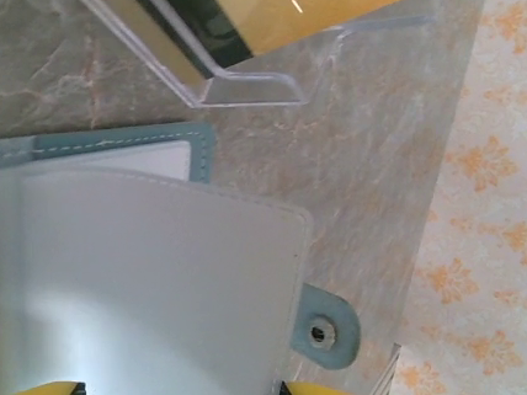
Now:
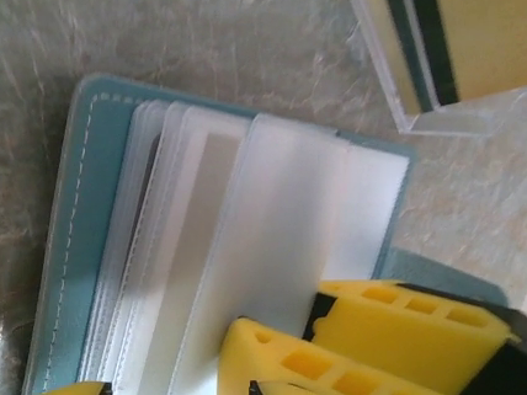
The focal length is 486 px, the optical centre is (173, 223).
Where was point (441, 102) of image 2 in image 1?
[222, 64]
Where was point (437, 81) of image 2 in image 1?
[203, 34]
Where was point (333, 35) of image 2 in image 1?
out of view
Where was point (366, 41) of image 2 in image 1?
out of view
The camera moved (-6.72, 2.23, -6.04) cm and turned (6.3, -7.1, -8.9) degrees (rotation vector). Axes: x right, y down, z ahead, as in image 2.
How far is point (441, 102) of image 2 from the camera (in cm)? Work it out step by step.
In image 1: (222, 64)
Lens distortion: small
With the camera's turn undone = (222, 64) rotated by (-6.3, 7.1, 8.9) degrees = (301, 132)
Parallax in x = 301 - 441 = -140 px
Pixels from centre = 301 - 173 = 128 px
Depth = (focal length * move right - pixels from centre * move ahead) / parallax = (486 * (-6.72) - 128 * (-6.04)) / (-140) = (-3265.92 - (-773.12)) / (-140) = -2492.8 / (-140) = 17.8 cm
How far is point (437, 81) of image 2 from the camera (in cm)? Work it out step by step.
In image 1: (203, 34)
Lens distortion: small
With the camera's turn undone = (203, 34) rotated by (-6.3, 7.1, 8.9) degrees = (286, 102)
Parallax in x = 286 - 437 = -151 px
Pixels from centre = 286 - 173 = 113 px
Depth = (focal length * move right - pixels from centre * move ahead) / parallax = (486 * (-6.72) - 113 * (-6.04)) / (-151) = (-3265.92 - (-682.52)) / (-151) = -2583.4 / (-151) = 17.1 cm
